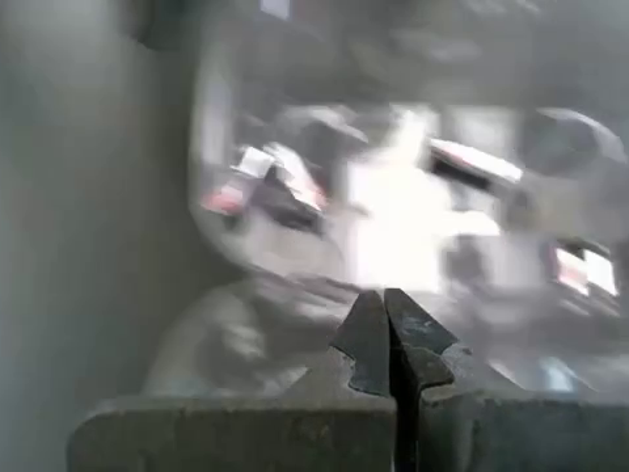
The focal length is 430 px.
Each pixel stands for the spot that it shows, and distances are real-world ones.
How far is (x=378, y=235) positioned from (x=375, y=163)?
5.6cm

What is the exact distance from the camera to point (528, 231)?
26.4 cm

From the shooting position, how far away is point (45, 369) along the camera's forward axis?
234 millimetres

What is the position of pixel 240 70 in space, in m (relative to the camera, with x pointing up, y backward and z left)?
(0.128, -0.329, 0.057)

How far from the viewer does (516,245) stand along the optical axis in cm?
25.9

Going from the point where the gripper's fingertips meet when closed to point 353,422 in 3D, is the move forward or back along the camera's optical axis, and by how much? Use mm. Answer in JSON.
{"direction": "back", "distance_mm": 74}

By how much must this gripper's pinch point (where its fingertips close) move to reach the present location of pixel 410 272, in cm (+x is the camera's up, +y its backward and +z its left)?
(-0.3, -14.5, -4.3)

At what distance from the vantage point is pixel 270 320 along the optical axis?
24.1cm

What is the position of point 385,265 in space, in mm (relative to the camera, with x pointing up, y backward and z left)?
(-18, -256, -43)

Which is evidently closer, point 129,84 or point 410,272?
point 410,272

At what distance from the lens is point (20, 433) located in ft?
0.72

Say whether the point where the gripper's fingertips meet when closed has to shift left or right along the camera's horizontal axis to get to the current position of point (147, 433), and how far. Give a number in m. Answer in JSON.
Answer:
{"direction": "left", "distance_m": 0.029}

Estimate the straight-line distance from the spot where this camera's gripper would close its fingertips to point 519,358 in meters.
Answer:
0.16

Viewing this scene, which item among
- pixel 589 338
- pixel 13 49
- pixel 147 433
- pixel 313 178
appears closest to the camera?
pixel 147 433

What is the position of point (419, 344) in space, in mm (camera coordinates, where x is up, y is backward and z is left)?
(-19, -74, -19)

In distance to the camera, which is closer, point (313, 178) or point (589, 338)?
point (589, 338)

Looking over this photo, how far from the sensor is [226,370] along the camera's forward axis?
0.23 m

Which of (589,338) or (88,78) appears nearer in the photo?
(589,338)

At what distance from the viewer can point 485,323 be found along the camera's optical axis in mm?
236

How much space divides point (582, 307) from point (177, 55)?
0.35 meters

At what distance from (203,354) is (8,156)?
0.696 ft

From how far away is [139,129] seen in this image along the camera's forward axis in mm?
316

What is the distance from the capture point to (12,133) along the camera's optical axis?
12.57 inches

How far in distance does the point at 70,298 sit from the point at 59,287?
0.42 inches

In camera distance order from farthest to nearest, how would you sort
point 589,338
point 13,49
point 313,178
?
point 13,49
point 313,178
point 589,338

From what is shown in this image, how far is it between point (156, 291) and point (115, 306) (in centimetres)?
2.4

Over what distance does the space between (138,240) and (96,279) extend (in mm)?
33
